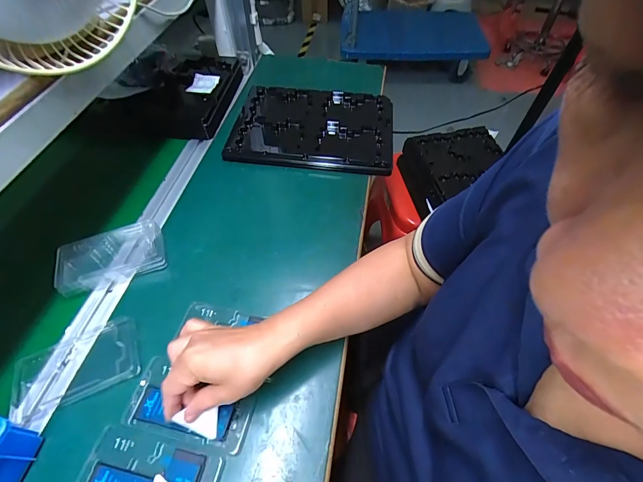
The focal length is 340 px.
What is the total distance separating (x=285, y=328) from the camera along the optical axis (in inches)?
13.26

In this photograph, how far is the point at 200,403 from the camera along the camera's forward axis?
1.079 ft

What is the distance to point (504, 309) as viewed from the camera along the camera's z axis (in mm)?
227

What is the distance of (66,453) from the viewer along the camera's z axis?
341 millimetres

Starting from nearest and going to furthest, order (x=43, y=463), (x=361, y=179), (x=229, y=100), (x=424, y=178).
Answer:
(x=43, y=463) → (x=361, y=179) → (x=229, y=100) → (x=424, y=178)

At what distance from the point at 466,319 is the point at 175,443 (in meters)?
0.305

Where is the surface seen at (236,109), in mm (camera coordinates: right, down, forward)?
(-164, -257, 664)

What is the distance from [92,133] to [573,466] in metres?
0.814

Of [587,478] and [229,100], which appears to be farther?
[229,100]

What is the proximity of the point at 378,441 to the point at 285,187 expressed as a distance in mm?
404

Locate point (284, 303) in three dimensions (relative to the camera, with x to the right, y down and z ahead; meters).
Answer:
(-0.048, 0.081, 0.444)

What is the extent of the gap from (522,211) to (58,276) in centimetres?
53.3

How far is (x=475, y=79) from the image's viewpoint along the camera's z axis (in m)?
1.965

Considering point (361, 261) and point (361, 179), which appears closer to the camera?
point (361, 261)

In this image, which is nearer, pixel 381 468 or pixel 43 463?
pixel 43 463

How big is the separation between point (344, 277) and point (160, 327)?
0.232m

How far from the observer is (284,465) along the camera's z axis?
341mm

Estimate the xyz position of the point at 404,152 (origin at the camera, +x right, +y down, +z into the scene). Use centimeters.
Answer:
(22.7, -24.4, 93.4)

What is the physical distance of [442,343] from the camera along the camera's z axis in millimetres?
273

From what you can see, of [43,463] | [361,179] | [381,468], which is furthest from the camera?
[361,179]

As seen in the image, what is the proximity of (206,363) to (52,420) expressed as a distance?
197mm

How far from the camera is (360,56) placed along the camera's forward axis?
5.199 ft

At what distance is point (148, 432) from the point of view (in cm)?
34.8
